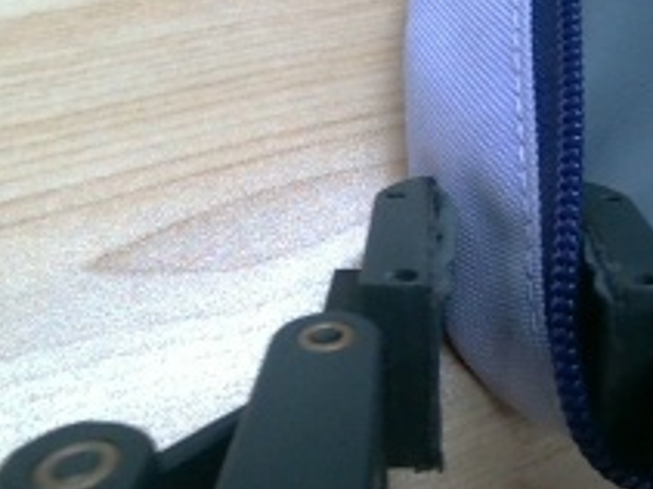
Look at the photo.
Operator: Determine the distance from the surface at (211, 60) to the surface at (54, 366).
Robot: Around 5.6 cm.
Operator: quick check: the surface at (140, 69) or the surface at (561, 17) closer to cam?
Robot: The surface at (561, 17).
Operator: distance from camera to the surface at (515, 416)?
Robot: Around 10.3 cm.
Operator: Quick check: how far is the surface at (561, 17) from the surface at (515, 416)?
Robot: Around 6.1 cm.
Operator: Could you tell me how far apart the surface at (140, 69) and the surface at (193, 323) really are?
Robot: Around 4.5 cm.
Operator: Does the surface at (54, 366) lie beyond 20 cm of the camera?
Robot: Nope.
